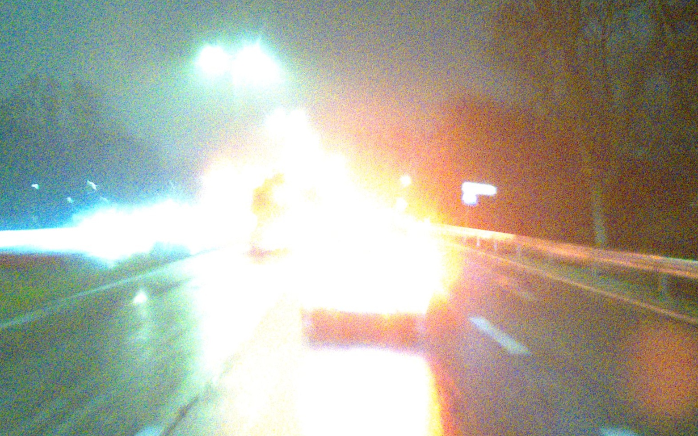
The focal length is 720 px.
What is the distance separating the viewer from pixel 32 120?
42.0 feet

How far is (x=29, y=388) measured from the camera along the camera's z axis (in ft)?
20.8

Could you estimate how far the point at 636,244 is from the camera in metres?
24.3

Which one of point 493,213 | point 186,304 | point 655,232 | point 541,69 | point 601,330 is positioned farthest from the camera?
point 493,213

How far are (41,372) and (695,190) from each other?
1638 cm

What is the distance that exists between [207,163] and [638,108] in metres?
27.9

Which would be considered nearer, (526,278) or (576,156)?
(526,278)

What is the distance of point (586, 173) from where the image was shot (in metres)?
20.2

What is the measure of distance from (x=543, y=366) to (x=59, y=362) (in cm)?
500

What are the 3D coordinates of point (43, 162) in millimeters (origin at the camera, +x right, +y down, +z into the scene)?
(-5378, -933, 12793)

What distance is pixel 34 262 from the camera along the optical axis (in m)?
14.4

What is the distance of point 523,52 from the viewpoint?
20.0 meters

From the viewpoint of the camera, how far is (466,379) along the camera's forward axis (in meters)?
6.95

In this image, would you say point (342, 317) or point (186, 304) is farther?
point (186, 304)

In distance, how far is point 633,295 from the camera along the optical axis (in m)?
13.9

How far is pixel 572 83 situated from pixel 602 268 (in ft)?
17.7

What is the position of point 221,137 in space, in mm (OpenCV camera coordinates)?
(-7450, -4496, 42441)

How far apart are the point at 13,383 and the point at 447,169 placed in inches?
1366

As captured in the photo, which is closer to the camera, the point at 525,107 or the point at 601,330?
the point at 601,330

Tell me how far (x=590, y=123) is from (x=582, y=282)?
5.76 m

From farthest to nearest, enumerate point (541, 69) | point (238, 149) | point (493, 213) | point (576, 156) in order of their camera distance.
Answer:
point (238, 149) > point (493, 213) > point (576, 156) > point (541, 69)

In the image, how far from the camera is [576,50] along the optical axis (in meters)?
20.6

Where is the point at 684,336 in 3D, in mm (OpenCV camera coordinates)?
(4529, 1525, 9643)
